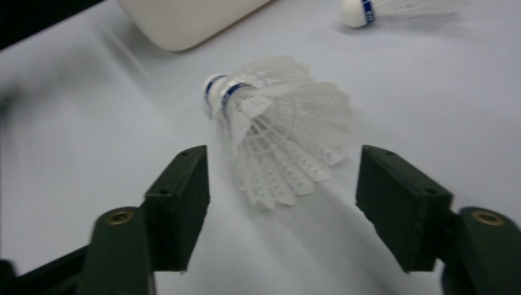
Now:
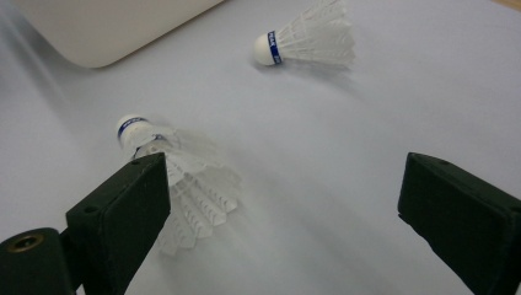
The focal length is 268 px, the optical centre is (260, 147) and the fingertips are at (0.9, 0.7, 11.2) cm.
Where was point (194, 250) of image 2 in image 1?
[294, 206]
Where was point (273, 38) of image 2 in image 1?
out of view
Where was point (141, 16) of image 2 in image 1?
out of view
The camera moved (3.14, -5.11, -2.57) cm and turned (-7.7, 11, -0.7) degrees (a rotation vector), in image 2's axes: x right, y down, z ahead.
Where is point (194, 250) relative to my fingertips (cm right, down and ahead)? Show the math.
Match in image 1: (294, 206)
Lens distortion: small
Corrected for the turn = (294, 206) rotated by (7.7, -11, 0.7) degrees = (242, 169)
Shift in y = 169 - 250 = -81 px
Pixels from centre = 169 - 147 = 22 px
Depth = (focal length * move down - pixels from centre * move ahead) / shift = (268 * (-5.11) - 22 * (-2.57)) / (-81) = (-1369.48 - (-56.54)) / (-81) = -1312.94 / (-81) = 16.2 cm
Right of the camera = (x - centre x) * depth / focal length = (194 - 260) * 16.2 / 268 = -4.0 cm
Down from the camera = (y - centre y) * depth / focal length = (250 - 147) * 16.2 / 268 = 6.2 cm
Offset = (right, down, depth) - fingertips = (-4.0, 6.2, 16.2) - (0.9, 0.7, 11.2) = (-4.9, 5.5, 5.0) cm
Would the fingertips close on that exact spot? no
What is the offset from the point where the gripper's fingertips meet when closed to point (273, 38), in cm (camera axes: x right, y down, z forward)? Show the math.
Match in image 1: out of view, so can't triangulate
Estimated depth ≈ 21.3 cm
Right of the camera = (x - centre x) * depth / focal length = (273 - 260) * 21.3 / 268 = 1.0 cm
Down from the camera = (y - centre y) * depth / focal length = (38 - 147) * 21.3 / 268 = -8.7 cm
Offset = (right, down, depth) - fingertips = (1.0, -8.7, 21.3) - (0.9, 0.7, 11.2) = (0.1, -9.4, 10.1) cm
Would the fingertips close on that exact spot? no
